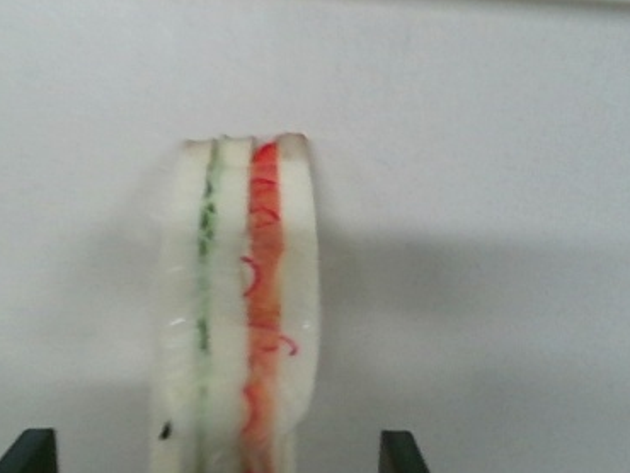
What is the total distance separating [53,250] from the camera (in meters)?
0.25

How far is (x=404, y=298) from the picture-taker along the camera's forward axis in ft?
0.88

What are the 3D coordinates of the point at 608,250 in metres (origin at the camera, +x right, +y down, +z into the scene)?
(0.117, 0.006, 0.272)

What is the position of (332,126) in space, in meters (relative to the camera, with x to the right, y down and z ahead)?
(0.006, -0.042, 0.252)

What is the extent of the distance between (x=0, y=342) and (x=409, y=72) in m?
0.19

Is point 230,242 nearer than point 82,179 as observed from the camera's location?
Yes

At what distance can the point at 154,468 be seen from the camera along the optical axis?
0.18 meters

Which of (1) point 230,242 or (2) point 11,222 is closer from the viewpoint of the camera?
(1) point 230,242

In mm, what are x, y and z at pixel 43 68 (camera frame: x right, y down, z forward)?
(-100, -62, 237)

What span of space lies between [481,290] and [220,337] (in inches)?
4.97

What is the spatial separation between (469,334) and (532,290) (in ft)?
0.10

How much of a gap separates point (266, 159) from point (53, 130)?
84mm

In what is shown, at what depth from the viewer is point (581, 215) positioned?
10.57 inches

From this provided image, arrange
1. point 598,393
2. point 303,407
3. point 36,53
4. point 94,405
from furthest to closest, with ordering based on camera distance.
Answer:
point 598,393
point 94,405
point 36,53
point 303,407

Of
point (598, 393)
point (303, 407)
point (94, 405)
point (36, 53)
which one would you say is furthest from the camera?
point (598, 393)

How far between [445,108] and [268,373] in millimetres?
129

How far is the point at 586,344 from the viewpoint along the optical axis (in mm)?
279

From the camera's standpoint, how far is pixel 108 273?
0.831 feet

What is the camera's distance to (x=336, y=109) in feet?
0.82

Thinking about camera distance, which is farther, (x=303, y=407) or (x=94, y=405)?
(x=94, y=405)

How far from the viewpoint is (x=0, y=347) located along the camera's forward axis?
0.25 m

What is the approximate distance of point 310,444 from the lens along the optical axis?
10.84 inches

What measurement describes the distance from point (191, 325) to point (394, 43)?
133 mm
